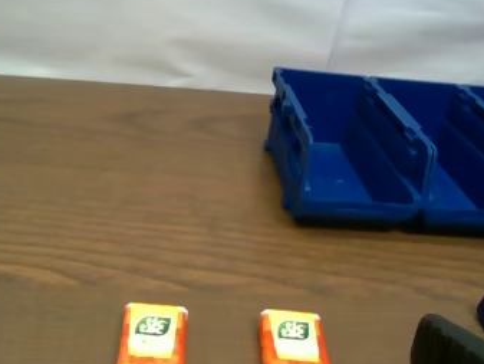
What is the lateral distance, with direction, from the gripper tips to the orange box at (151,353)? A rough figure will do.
left 0.02 metres
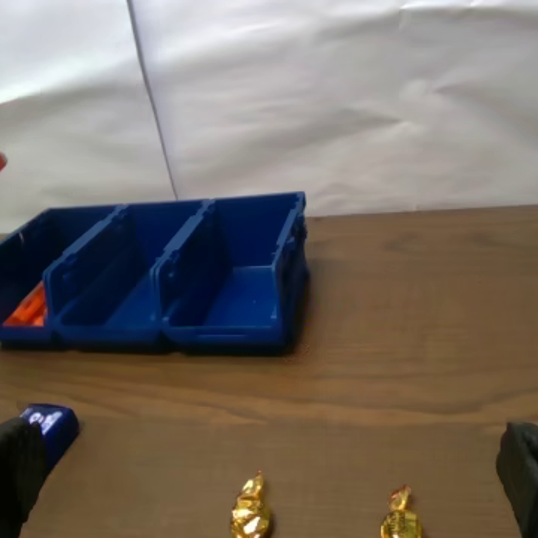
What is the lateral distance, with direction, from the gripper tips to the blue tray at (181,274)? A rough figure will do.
left 0.09 metres
